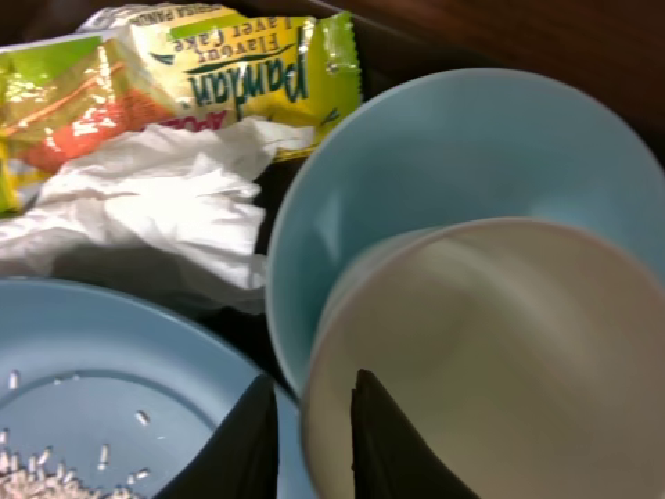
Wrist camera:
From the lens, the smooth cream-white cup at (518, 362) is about 5.2in away.
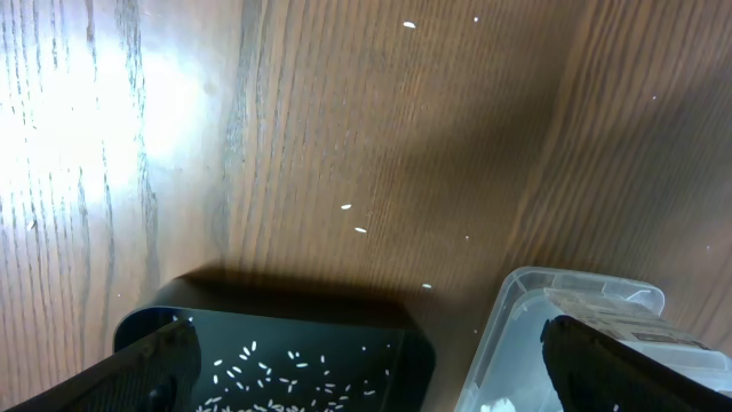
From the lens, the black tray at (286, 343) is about 10.4in away.
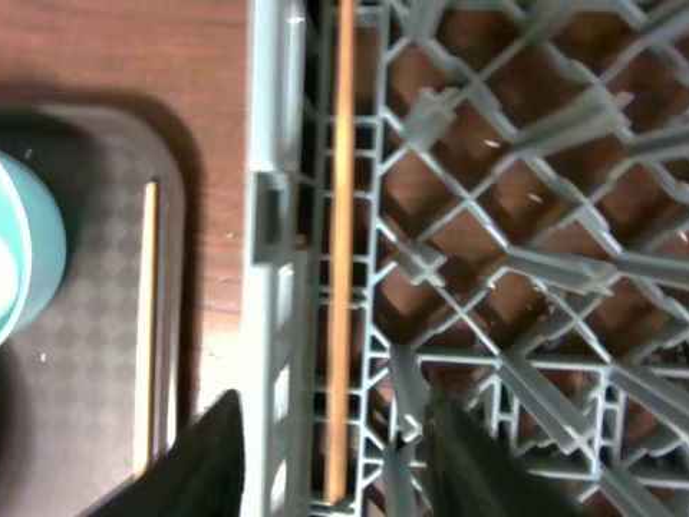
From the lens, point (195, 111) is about 9.5in away.
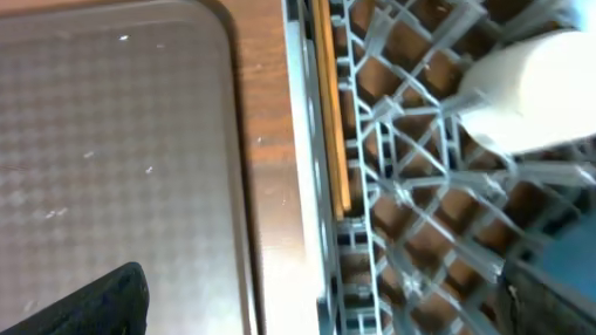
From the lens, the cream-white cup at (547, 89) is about 7.8in away.
